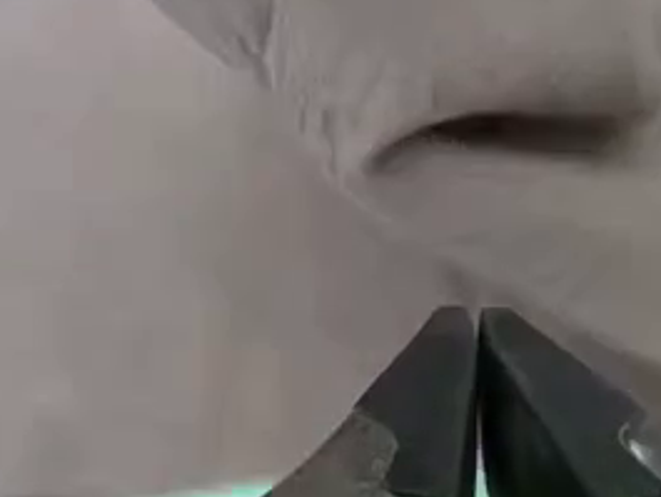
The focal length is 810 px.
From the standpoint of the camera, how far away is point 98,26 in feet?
1.151

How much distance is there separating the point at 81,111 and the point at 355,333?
0.491 ft

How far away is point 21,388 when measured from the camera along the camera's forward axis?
29.5 cm

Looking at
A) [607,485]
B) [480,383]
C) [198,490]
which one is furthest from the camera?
[198,490]

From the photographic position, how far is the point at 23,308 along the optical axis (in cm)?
30.8

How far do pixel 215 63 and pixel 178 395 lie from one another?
13.7cm

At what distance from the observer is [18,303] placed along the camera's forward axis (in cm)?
30.9

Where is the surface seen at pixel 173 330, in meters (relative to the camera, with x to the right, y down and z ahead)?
(-0.056, 0.029, 0.298)

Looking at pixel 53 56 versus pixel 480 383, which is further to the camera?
pixel 53 56

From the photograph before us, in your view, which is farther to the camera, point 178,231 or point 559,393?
point 178,231

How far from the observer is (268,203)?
1.029ft

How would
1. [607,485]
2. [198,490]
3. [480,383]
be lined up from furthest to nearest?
[198,490] → [480,383] → [607,485]

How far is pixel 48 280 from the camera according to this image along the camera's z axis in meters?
0.311

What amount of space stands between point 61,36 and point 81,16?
0.040 ft

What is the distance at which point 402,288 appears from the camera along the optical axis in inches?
11.47

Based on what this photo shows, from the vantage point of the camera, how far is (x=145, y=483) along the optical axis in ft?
0.897

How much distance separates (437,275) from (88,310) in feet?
0.420

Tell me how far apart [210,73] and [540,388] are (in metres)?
0.279

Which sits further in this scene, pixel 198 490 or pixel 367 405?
pixel 198 490

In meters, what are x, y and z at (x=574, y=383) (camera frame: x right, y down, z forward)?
(0.025, 0.013, 0.080)

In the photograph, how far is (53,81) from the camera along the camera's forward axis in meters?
0.345

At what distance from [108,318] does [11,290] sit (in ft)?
0.131

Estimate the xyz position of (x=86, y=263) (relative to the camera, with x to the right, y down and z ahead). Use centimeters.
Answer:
(-9.1, 0.5, 31.3)
